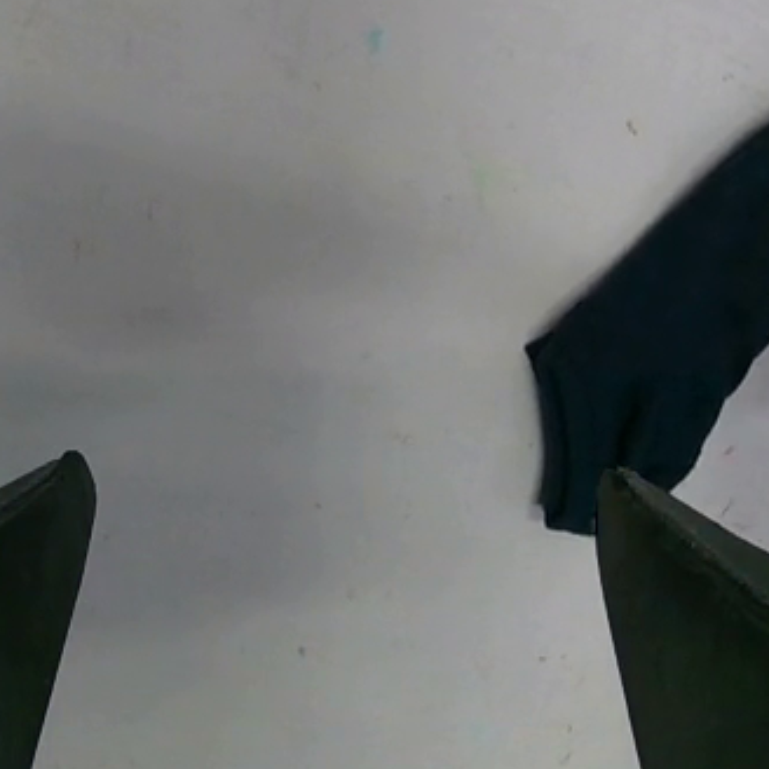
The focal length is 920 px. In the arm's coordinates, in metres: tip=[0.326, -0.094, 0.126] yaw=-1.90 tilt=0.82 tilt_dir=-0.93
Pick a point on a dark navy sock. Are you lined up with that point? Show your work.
Dark navy sock: pixel (641, 369)
Going straight down, the gripper lands at: (135, 353)
Error right in the image ≈ 0.174 m
Error up in the image ≈ -0.021 m
Image right, in the arm's axes = (cos(yaw), sin(yaw)) = (cos(-1.90), sin(-1.90)) = (-0.323, -0.946)
Image up, in the arm's axes = (-sin(yaw), cos(yaw)) = (0.946, -0.323)
Move = error right · image right + error up · image up = 0.174 · (-0.323, -0.946) + (-0.021) · (0.946, -0.323) = (-0.076, -0.158) m
Target = tip + move = (0.326, -0.094) + (-0.076, -0.158) = (0.250, -0.252) m
Distance to move = √((-0.076)² + (-0.158)²) = 0.175 m
Lined up (within 0.02 m)? 0.175 ≥ 0.02, so no
